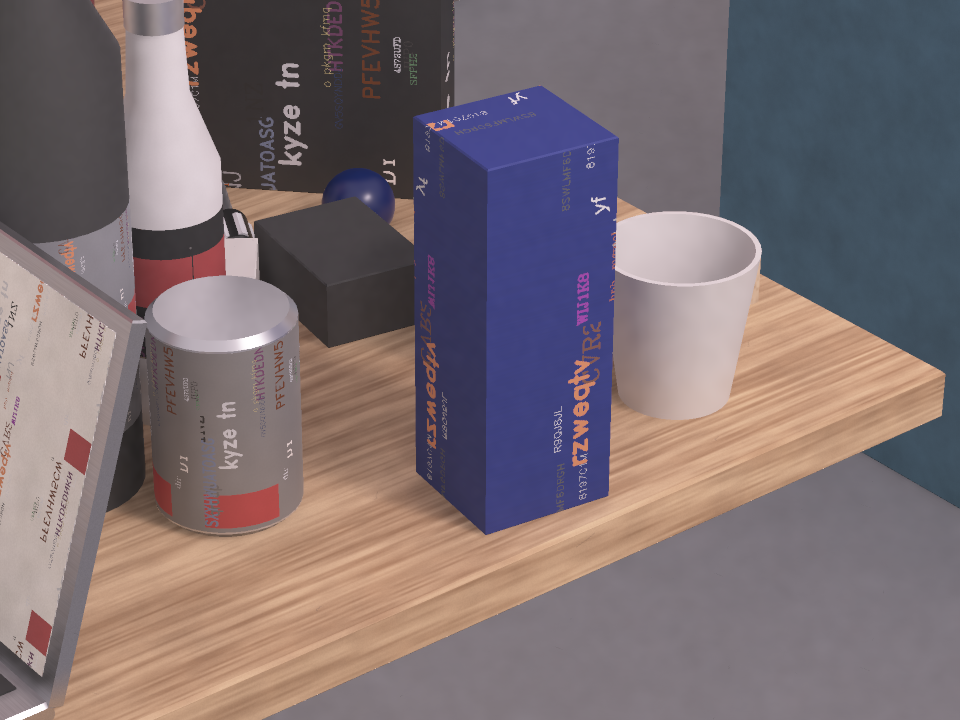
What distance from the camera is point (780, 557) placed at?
9.824 ft

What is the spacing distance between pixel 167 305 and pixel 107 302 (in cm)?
15.8

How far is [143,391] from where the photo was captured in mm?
1558

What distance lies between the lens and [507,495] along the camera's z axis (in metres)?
1.471

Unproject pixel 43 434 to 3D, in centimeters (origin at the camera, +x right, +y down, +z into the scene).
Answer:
(-19.3, 3.3, 132.8)

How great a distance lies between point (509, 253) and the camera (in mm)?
1405

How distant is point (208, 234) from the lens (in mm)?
1523

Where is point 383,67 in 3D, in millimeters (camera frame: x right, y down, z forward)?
(-56, -171, 1758)

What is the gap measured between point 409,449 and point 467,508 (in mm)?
74

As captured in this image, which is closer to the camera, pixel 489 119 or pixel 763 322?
pixel 489 119

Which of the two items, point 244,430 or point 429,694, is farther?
point 429,694

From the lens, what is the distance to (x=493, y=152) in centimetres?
139.4

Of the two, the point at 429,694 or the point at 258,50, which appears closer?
the point at 258,50

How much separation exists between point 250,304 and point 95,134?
4.58 inches

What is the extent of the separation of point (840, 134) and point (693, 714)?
64.0 cm

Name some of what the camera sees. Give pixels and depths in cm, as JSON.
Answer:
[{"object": "can", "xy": [225, 405], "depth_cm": 143.3}, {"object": "cup", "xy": [680, 322], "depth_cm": 153.5}]

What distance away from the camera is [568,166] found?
1.401 meters

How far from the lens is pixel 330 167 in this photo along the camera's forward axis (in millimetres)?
1795
